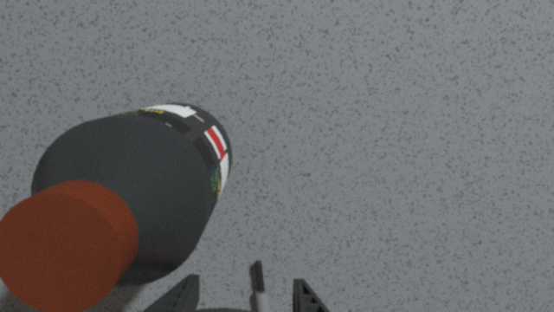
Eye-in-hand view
Checking: how far is the bottle at (114, 205) from the plug at (262, 290)?
Options: 153 millimeters | 275 millimeters | 85 millimeters
153 millimeters
Checking: how far is the point at (272, 97) from the point at (265, 103)?
5 millimeters.
Checking: how far is the point at (476, 278) from the point at (156, 17)?
Options: 361 millimeters | 570 millimeters | 229 millimeters
229 millimeters
